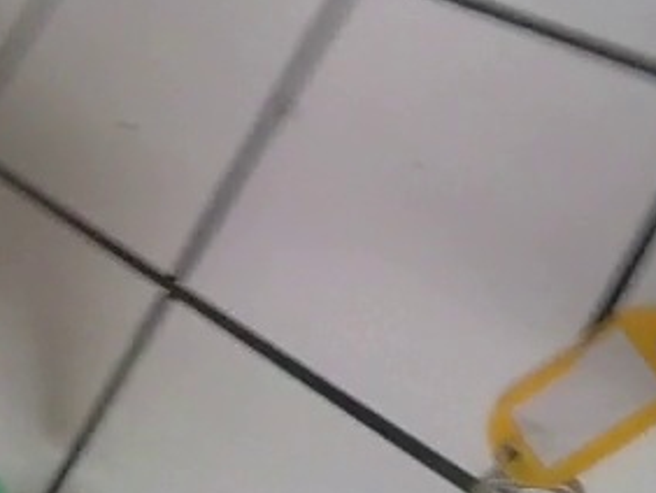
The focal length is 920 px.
Distance from camera to the spot at <82, 140> minus distance to the spot at <552, 403>: what is it? Report lengths in centimetres.
Answer: 7.1 centimetres
Could you check if the spot at <103, 263> is closer to the camera than 10 centimetres? (yes/no)
Answer: No
Give a pixel on the yellow plastic tag, and its distance along the optical axis in centimetres. If something is missing from the image, reply "none".
Answer: <596, 391>, 19.3 centimetres
